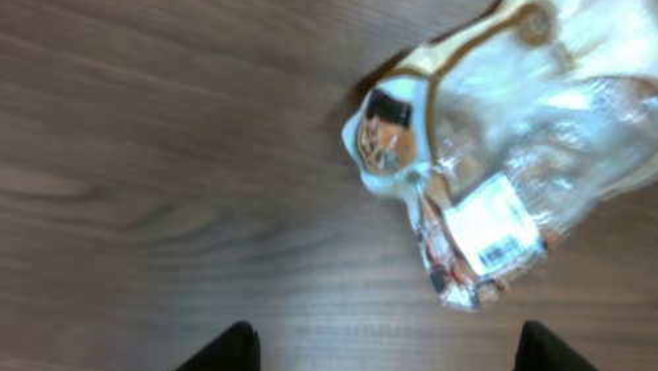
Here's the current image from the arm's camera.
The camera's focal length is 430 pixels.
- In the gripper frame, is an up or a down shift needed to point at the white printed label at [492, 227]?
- Down.
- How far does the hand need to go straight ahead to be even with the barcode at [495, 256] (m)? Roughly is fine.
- ~0.11 m.
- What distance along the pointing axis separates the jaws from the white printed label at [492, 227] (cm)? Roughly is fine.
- ~11 cm.
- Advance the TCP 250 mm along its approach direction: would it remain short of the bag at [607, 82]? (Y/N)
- N.
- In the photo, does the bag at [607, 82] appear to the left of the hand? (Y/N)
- N.
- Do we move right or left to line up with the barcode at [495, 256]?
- Right.
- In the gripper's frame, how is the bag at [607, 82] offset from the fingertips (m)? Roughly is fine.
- 0.11 m right; 0.03 m up; 0.14 m forward.
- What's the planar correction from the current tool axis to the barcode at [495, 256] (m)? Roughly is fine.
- 0.06 m right; 0.05 m down.
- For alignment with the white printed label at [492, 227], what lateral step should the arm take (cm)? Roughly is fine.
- 6 cm right.
